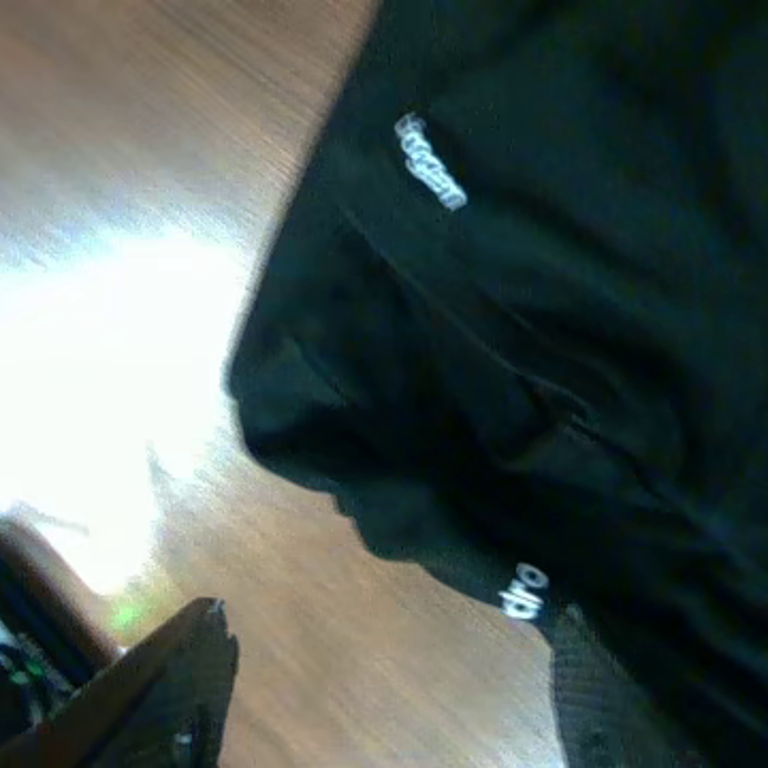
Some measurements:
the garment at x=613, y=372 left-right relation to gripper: Right
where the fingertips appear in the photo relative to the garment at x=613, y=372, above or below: Below
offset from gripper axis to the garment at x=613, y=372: Right 0.076 m / down 0.026 m
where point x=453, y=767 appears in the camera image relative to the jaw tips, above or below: Below
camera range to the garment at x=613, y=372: 0.240 m
